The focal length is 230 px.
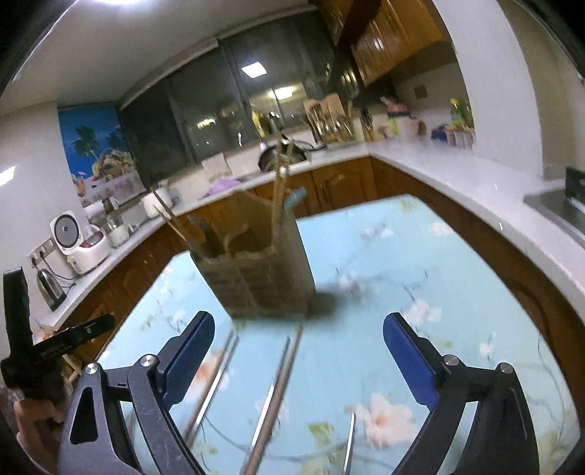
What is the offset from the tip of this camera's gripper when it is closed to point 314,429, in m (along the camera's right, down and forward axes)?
(0.016, 0.135, 0.038)

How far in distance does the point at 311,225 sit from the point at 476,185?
424 millimetres

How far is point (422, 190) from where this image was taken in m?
0.60

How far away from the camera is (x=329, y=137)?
1441 millimetres

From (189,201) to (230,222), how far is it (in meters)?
1.57

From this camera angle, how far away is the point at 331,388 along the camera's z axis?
20.4 cm

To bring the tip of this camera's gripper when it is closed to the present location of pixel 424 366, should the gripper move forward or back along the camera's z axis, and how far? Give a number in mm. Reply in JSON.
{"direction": "back", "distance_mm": 66}

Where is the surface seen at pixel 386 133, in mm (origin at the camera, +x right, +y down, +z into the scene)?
(653, -866, 1402)

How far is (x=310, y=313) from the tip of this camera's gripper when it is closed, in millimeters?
191

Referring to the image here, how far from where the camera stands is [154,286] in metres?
0.56

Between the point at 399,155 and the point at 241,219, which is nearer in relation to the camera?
the point at 241,219

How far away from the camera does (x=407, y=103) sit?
136.1cm

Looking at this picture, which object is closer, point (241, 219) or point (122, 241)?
point (241, 219)

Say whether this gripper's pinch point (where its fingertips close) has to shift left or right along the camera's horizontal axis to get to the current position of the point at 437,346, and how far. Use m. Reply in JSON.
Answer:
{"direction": "right", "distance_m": 0.153}

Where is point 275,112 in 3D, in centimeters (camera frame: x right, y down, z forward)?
(-18.2, -117.7, 165.5)

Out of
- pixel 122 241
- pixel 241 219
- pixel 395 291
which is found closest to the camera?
pixel 395 291

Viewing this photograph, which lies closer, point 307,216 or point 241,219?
point 241,219

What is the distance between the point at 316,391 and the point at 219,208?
4.442 feet

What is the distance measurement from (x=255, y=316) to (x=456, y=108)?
1250 millimetres

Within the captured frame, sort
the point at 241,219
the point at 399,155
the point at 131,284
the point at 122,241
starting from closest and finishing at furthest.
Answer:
1. the point at 241,219
2. the point at 399,155
3. the point at 131,284
4. the point at 122,241

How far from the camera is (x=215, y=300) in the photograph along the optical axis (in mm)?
414

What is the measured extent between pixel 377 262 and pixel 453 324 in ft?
0.57

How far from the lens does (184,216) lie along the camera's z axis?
141.5 cm

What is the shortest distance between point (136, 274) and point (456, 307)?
1.41m

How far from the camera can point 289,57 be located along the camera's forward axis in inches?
55.46

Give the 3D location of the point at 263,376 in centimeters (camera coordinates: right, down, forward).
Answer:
(-4.0, 15.2, 24.1)

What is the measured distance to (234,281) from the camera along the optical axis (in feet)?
0.99
